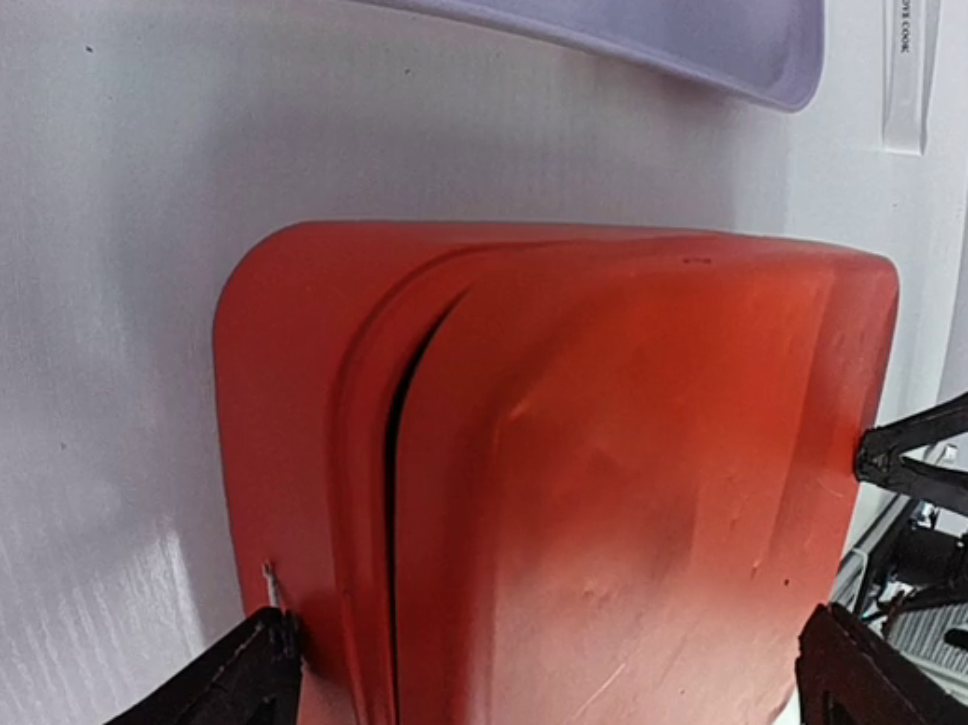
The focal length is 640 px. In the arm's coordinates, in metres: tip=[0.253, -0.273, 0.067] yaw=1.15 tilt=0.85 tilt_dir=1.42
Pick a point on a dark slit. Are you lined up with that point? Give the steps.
Dark slit: at (398, 420)
Where the gripper would land if it went straight down: (549, 652)
Offset right in the image ≈ -0.021 m
Offset up in the image ≈ 0.047 m
Image right, in the arm's axes = (cos(yaw), sin(yaw)) = (cos(1.15), sin(1.15)) = (0.408, 0.913)
Image up, in the arm's axes = (-sin(yaw), cos(yaw)) = (-0.913, 0.408)
Move = offset right × image right + offset up × image up = -0.021 × (0.408, 0.913) + 0.047 × (-0.913, 0.408) = (-0.051, 0.000) m
New position = tip + move = (0.253, -0.273) + (-0.051, 0.000) = (0.202, -0.273) m
Distance to move = √((-0.051)² + 0.000²) = 0.051 m
Lined up (within 0.02 m)? 0.051 ≥ 0.02, so no
